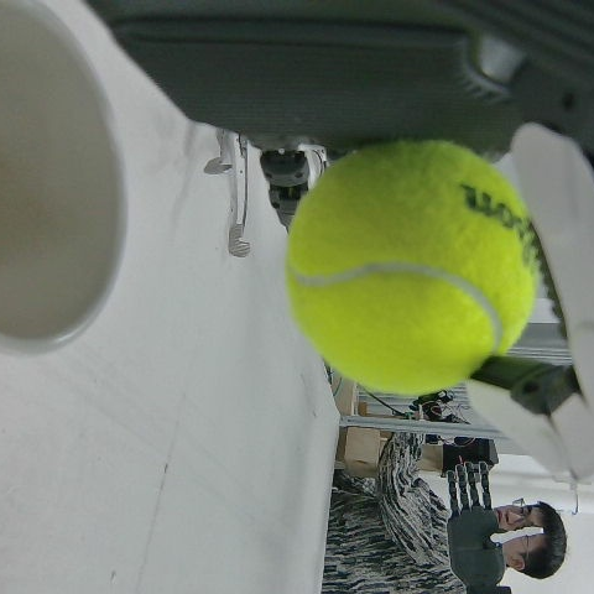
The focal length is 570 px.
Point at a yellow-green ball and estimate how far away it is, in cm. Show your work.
Location: (411, 265)
Endpoints: (401, 143), (421, 392)
Size in pixels = sqrt((421 - 401)^2 + (392 - 143)^2) = 250 px
True size: about 5.1 cm
Distance from the camera = focal length * true size / size in pixels = 570 * 5.1 / 250 = 11.6 cm
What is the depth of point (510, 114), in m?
0.095
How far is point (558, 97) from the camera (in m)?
0.073
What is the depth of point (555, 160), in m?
0.081
